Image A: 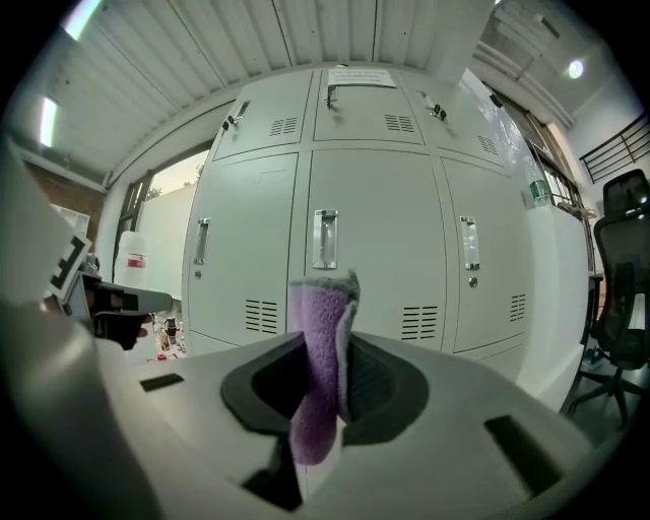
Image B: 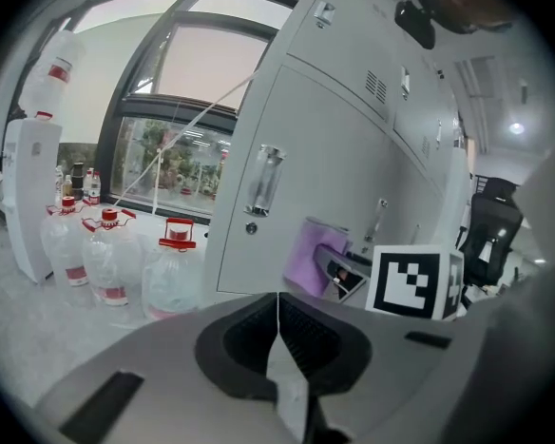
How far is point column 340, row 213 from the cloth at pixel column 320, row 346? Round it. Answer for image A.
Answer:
~24 centimeters
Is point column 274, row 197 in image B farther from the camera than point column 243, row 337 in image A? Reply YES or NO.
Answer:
NO
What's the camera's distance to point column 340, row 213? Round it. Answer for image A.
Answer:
~28 centimeters
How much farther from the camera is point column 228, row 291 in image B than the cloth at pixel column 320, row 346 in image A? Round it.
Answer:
17 centimeters
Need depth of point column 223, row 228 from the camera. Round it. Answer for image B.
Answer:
~22 centimeters
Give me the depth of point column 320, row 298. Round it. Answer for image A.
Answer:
~9 centimeters
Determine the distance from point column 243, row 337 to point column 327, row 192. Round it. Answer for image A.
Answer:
~34 centimeters
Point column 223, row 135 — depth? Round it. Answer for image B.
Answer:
~81 centimeters
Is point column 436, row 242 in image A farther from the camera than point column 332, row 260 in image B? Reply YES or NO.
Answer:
YES
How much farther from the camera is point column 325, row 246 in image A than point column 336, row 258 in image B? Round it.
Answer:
9 centimeters
